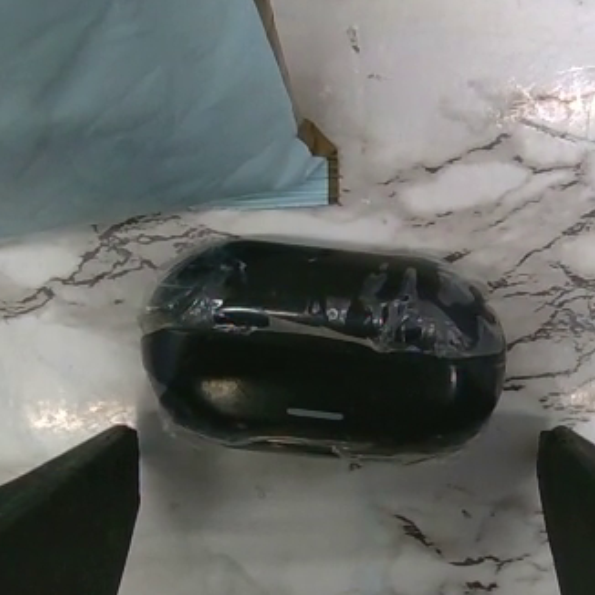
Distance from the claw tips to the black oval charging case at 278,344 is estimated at 0.035 m.
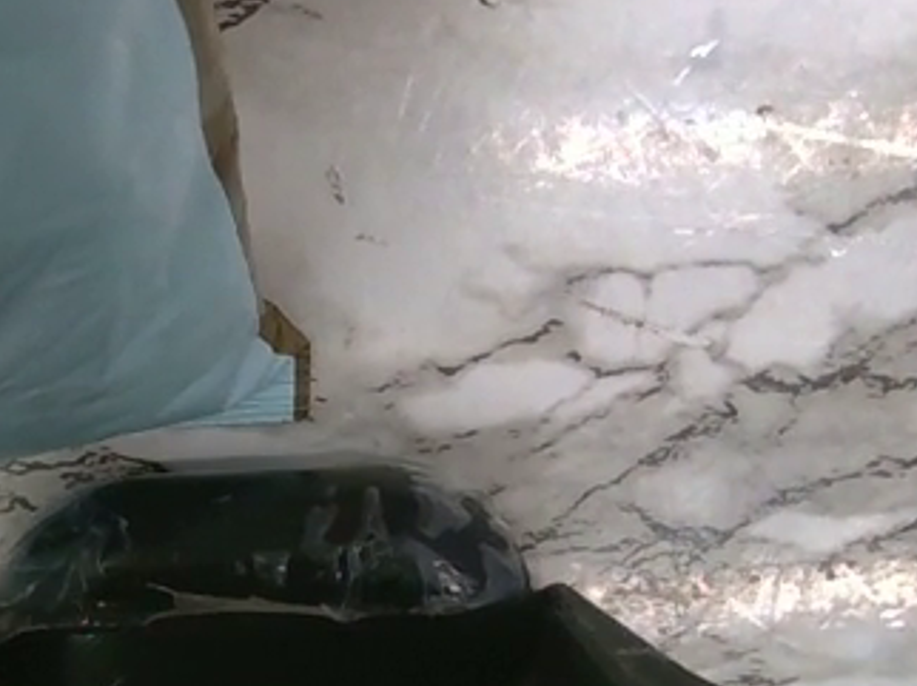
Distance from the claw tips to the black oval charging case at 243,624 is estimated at 0.019 m.
